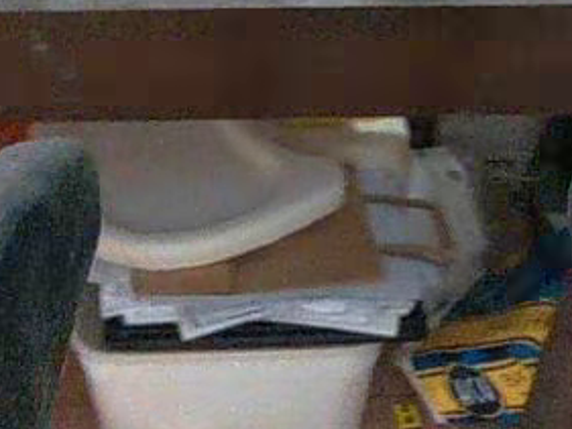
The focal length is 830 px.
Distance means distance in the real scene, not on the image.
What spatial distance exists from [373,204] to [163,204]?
0.247m

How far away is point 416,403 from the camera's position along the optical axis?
1.037 meters

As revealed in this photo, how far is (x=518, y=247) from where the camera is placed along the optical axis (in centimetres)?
108.3

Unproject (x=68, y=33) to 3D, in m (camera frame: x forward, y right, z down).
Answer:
(0.357, -0.097, -0.080)

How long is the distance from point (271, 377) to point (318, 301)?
4.12 inches

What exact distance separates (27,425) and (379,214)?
86.6 centimetres

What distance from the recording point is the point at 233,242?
829 millimetres

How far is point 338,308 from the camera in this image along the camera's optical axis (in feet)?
2.761

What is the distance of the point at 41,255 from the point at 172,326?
2.510ft

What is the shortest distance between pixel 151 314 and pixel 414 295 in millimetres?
263

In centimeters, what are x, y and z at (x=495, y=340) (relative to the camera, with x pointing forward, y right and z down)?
(94.0, 23.3, 14.0)

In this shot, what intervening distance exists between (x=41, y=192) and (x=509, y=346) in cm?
91.3

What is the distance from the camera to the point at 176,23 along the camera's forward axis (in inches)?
13.83

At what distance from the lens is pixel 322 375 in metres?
0.887

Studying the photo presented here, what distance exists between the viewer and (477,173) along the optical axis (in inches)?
46.88

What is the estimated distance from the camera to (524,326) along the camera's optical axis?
0.956 m

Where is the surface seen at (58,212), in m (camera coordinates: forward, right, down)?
(0.086, -0.024, 0.000)

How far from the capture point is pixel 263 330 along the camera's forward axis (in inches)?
33.35
